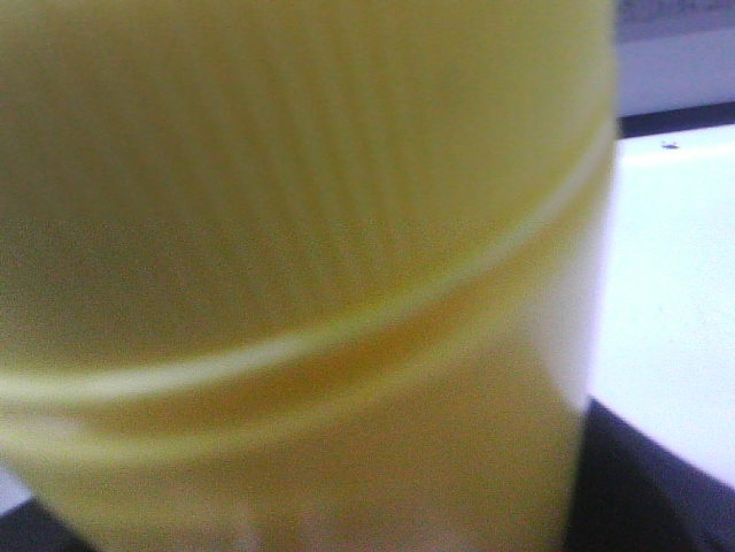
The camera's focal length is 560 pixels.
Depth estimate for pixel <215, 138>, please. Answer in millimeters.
From the lens, pixel <215, 138> is about 96 mm away.
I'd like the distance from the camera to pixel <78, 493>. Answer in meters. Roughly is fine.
Seen from the camera, pixel <78, 493> lies at a depth of 0.10 m.
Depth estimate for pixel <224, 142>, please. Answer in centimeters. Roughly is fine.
Pixel <224, 142> has a depth from the camera of 10 cm.
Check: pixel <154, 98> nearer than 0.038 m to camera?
No
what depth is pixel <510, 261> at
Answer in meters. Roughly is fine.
The z-distance from the camera to pixel <510, 261> is 0.13 m.
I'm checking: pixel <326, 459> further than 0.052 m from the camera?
Yes
